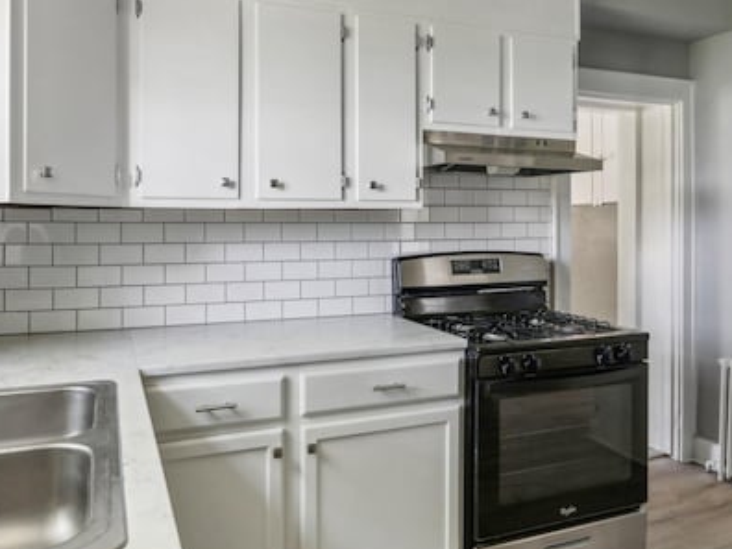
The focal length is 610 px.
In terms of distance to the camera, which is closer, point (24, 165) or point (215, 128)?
point (24, 165)

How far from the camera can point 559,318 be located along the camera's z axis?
2709 millimetres

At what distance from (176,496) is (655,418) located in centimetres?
298

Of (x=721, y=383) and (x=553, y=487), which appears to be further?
(x=721, y=383)

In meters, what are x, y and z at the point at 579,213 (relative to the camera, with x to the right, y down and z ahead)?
(1.59, -0.46, 4.61)

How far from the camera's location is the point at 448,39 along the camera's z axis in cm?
239

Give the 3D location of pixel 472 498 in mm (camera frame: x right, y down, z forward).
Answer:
(364, 767, 2190)

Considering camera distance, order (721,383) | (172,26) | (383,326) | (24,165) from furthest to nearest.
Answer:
(721,383) → (383,326) → (172,26) → (24,165)

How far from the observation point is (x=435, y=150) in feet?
7.80

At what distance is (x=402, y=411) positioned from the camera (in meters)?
2.12

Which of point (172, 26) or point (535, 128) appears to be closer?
point (172, 26)

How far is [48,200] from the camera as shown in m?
1.74

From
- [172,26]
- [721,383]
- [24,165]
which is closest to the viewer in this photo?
[24,165]

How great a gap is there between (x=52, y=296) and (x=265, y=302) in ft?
2.61

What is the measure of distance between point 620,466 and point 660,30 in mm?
2267

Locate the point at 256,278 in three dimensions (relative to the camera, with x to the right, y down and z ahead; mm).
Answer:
(-454, 11, 2504)

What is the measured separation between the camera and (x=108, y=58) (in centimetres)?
187

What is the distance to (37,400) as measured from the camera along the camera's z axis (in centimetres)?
149

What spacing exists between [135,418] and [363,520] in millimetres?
1066

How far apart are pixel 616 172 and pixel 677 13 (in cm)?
114

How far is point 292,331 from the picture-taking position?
230 cm

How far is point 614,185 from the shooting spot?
13.6 ft

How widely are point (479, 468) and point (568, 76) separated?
1683 millimetres
